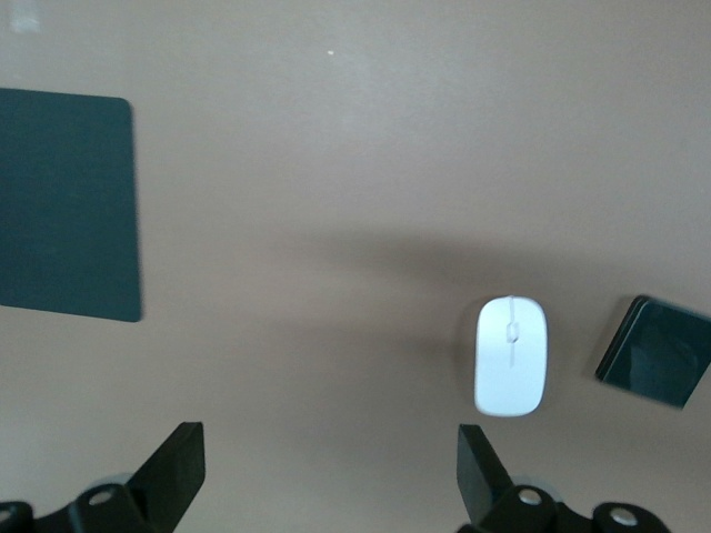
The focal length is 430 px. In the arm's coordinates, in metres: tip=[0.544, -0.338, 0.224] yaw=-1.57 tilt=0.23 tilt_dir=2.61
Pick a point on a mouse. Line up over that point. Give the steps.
Mouse: pixel (512, 328)
Spot straight below the gripper: (378, 267)
Gap right in the picture: about 0.118 m
Gap up in the picture: about -0.048 m
Picture right, in the arm's axes = (cos(yaw), sin(yaw)) = (cos(-1.57), sin(-1.57)) = (0.001, -1.000)
Picture up, in the arm's axes = (-sin(yaw), cos(yaw)) = (1.000, 0.001)
Move = gap right * picture right + gap up * picture up = 0.118 * (0.001, -1.000) + (-0.048) * (1.000, 0.001) = (-0.048, -0.118) m
New position = tip + move = (0.544, -0.338) + (-0.048, -0.118) = (0.496, -0.456) m
Distance to move = sqrt((-0.048)^2 + (-0.118)^2) = 0.127 m
Lined up already (within 0.02 m)? 0.127 >= 0.02, so no
